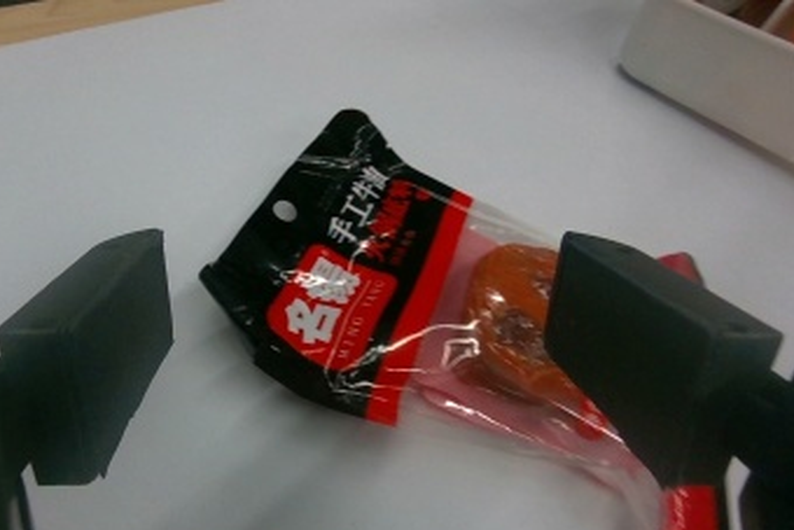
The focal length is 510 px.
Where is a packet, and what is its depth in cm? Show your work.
Pixel: (379, 328)
Edges: (260, 206), (720, 518)
Span in the image = √((720 − 260)² + (518 − 206)²) = 556 px
True span ≈ 15.3 cm
Depth = focal length × true span / span in the image = 510 × 15.3 / 556 = 14.0 cm
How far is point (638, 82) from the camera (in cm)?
30.5
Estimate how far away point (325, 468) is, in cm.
13.6
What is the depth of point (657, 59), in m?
0.283
